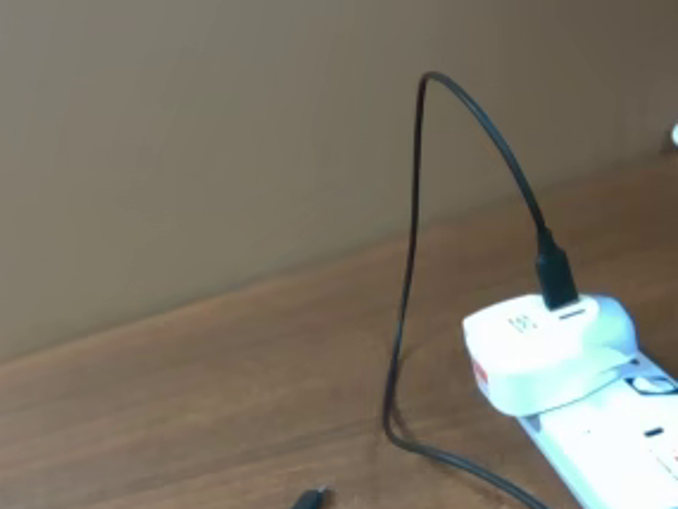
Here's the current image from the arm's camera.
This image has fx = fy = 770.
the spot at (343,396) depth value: 45.3 centimeters
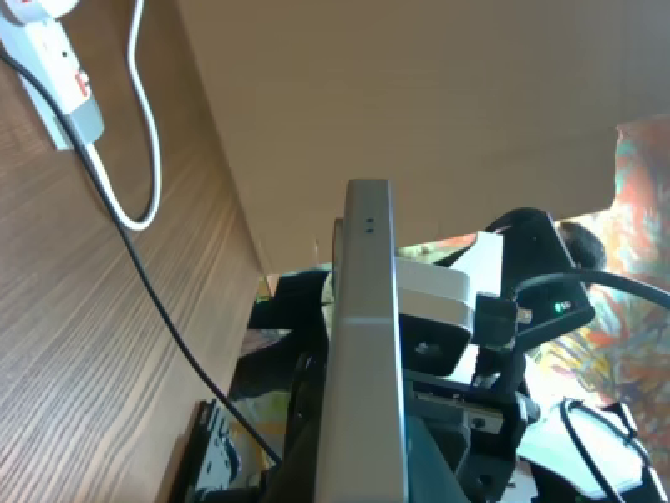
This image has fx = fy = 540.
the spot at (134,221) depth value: 57.4 centimeters
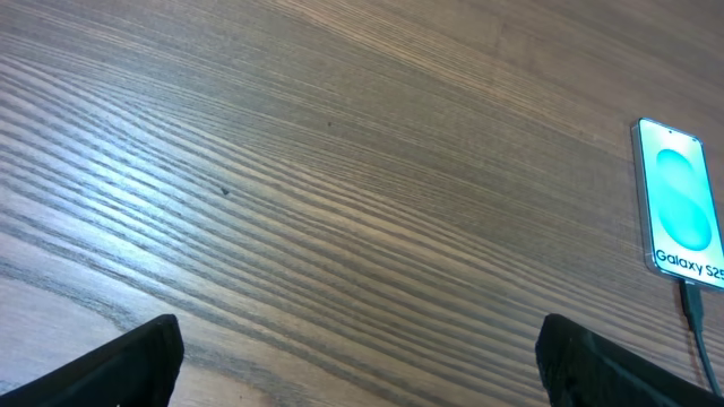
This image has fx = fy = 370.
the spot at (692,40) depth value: 41.2 centimeters
